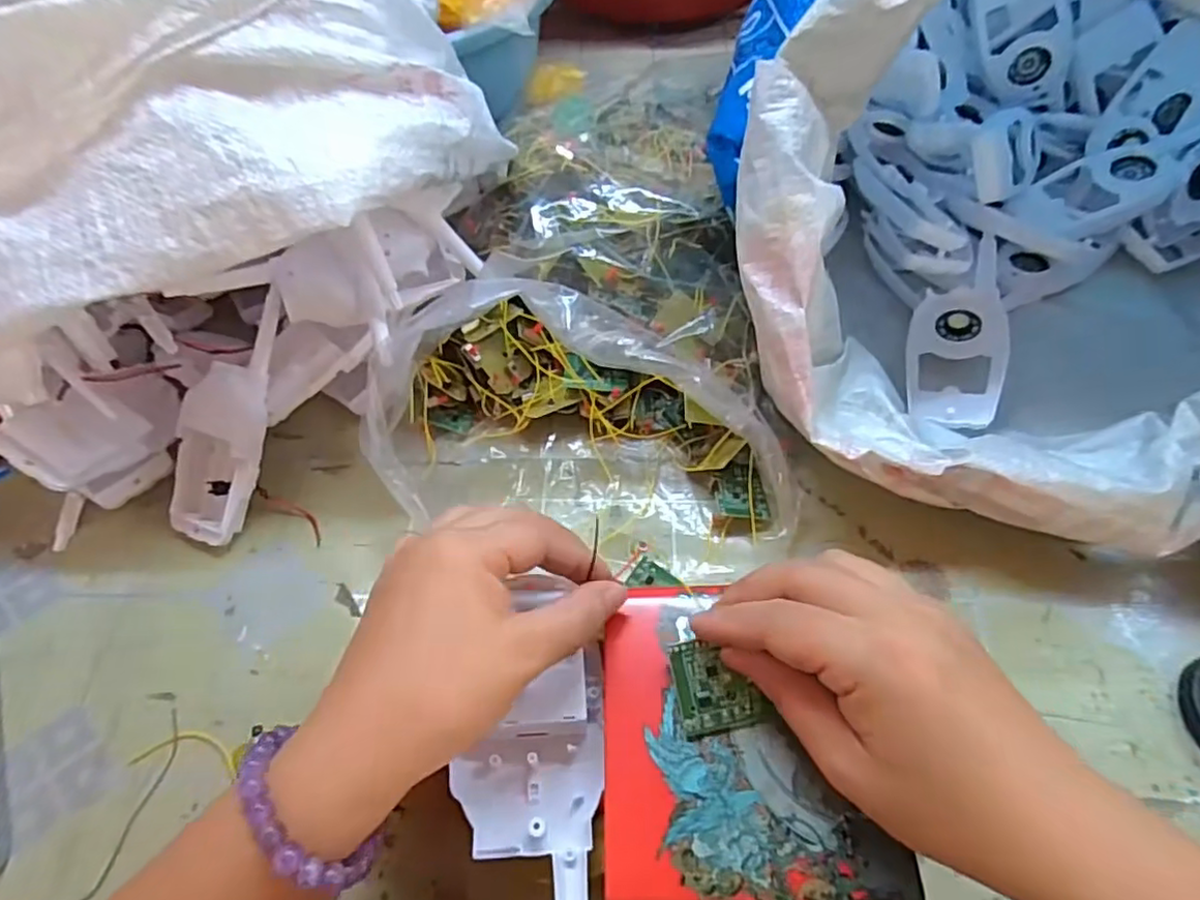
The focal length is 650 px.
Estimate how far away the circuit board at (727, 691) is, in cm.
25.2
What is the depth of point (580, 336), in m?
0.389
